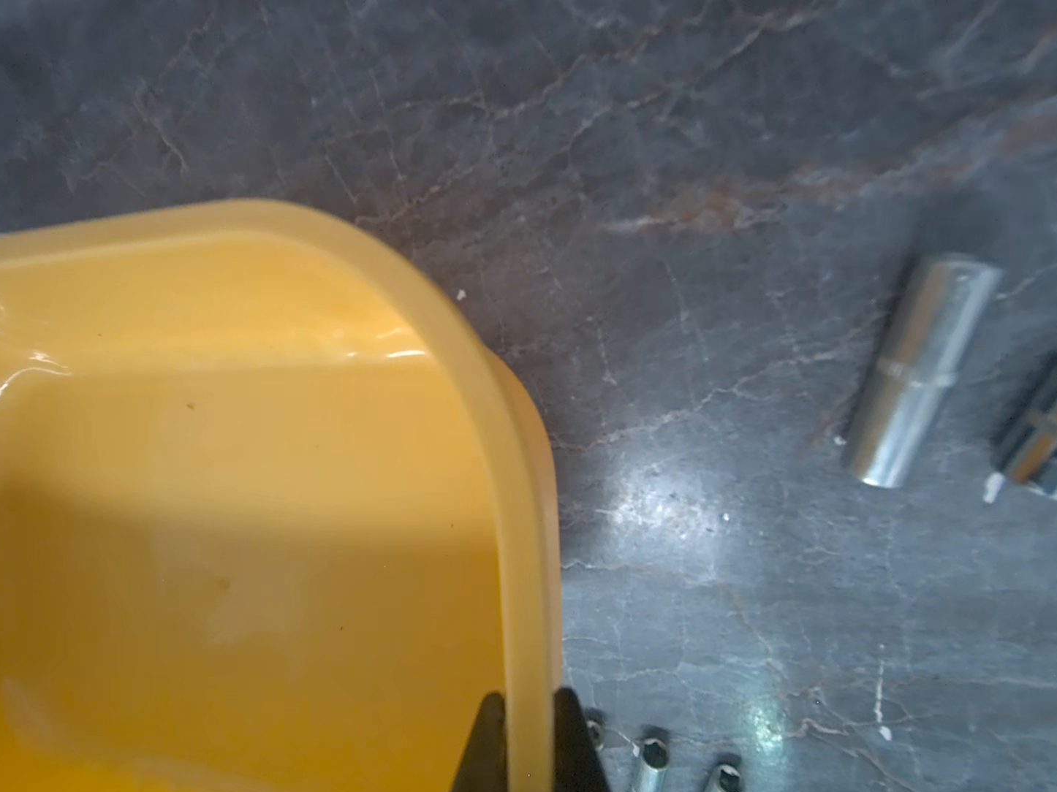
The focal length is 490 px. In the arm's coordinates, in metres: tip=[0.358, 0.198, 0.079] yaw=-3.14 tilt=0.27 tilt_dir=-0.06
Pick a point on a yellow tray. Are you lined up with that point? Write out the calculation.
Yellow tray: at (197, 482)
Going straight down, the gripper lands at: (589, 509)
Error right in the picture: about -0.126 m
Error up in the picture: about 0.003 m
Picture right, in the arm's axes = (cos(yaw), sin(yaw)) = (cos(-3.14), sin(-3.14)) = (-1.000, -0.002)
Picture up, in the arm's axes = (-sin(yaw), cos(yaw)) = (0.002, -1.000)
Move = error right * picture right + error up * picture up = -0.126 * (-1.000, -0.002) + 0.003 * (0.002, -1.000) = (0.126, -0.003) m
Goal = tip + move = (0.358, 0.198) + (0.126, -0.003) = (0.484, 0.195) m
Length of the move = sqrt(0.126^2 + (-0.003)^2) = 0.126 m
Lined up (within 0.02 m)? 0.126 >= 0.02, so no
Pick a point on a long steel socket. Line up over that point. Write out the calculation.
Long steel socket: at (953, 281)
Going straight down, the gripper lands at: (589, 509)
Error right in the picture: about 0.070 m
Error up in the picture: about 0.071 m
Picture right, in the arm's axes = (cos(yaw), sin(yaw)) = (cos(-3.14), sin(-3.14)) = (-1.000, -0.002)
Picture up, in the arm's axes = (-sin(yaw), cos(yaw)) = (0.002, -1.000)
Move = error right * picture right + error up * picture up = 0.070 * (-1.000, -0.002) + 0.071 * (0.002, -1.000) = (-0.070, -0.071) m
Goal = tip + move = (0.358, 0.198) + (-0.070, -0.071) = (0.288, 0.127) m
Length of the move = sqrt((-0.070)^2 + (-0.071)^2) = 0.100 m
Already lined up (within 0.02 m)? 0.100 >= 0.02, so no
